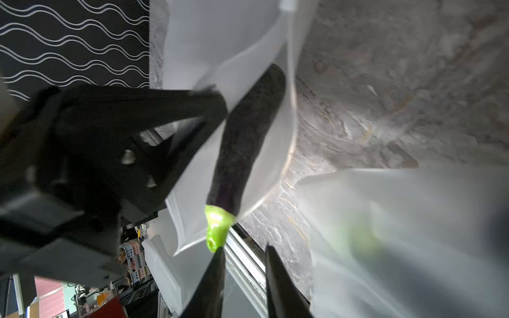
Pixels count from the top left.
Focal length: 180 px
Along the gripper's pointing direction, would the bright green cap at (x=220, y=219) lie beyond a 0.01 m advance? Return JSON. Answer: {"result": true}
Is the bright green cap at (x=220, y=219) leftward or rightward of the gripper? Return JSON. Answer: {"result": "left"}
